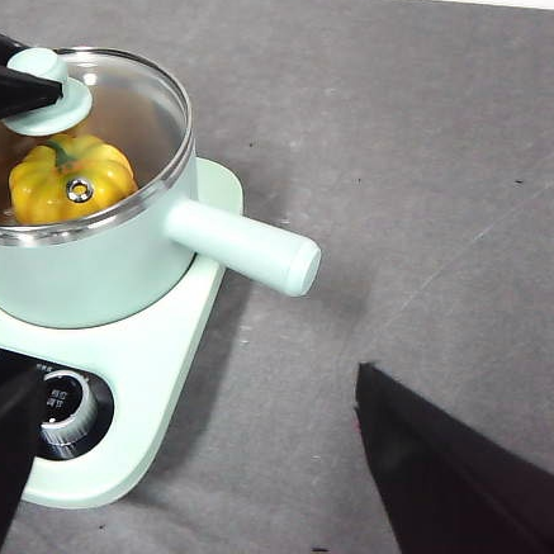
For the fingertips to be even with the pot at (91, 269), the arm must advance 17.4 centimeters.
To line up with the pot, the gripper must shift left.
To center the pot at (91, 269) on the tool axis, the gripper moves 5.7 centimeters to the left and 4.8 centimeters down.
